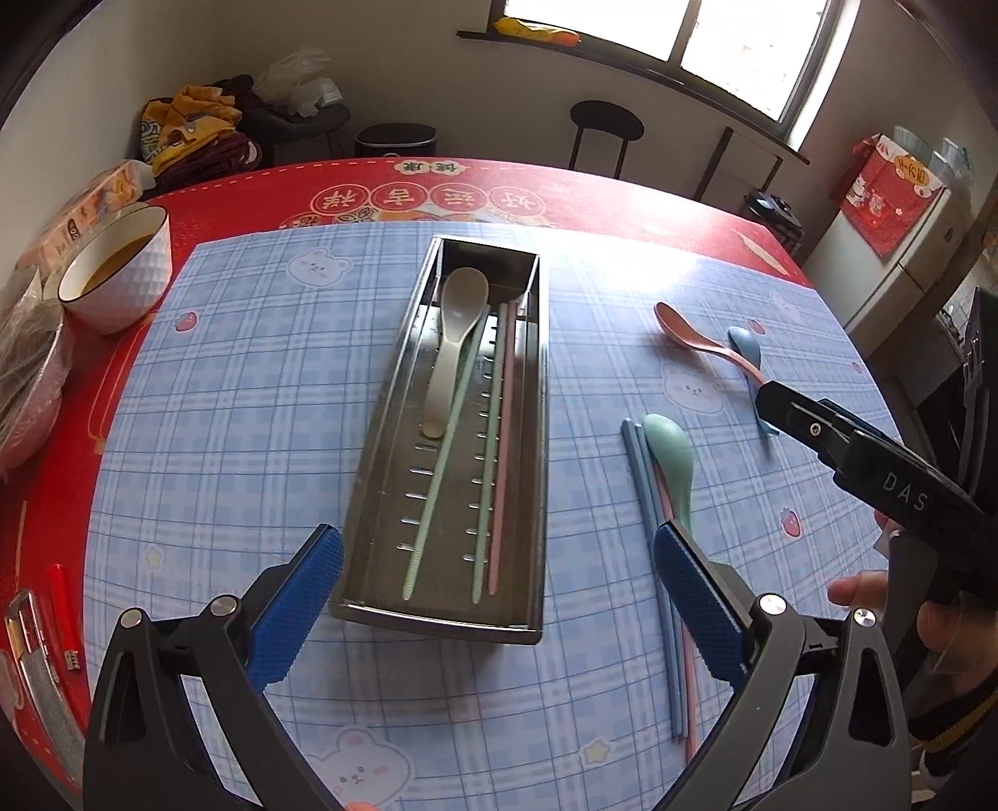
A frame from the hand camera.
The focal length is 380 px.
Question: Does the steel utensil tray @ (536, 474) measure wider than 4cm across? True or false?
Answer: True.

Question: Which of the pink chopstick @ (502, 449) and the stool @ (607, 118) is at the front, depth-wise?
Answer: The pink chopstick.

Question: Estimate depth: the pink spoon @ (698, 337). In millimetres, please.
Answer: 328mm.

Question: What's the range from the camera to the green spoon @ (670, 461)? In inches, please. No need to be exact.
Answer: 10in.

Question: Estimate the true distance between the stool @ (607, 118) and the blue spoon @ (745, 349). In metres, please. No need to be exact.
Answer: 1.06m.

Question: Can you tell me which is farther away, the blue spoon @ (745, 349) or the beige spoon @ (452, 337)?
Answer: The blue spoon.

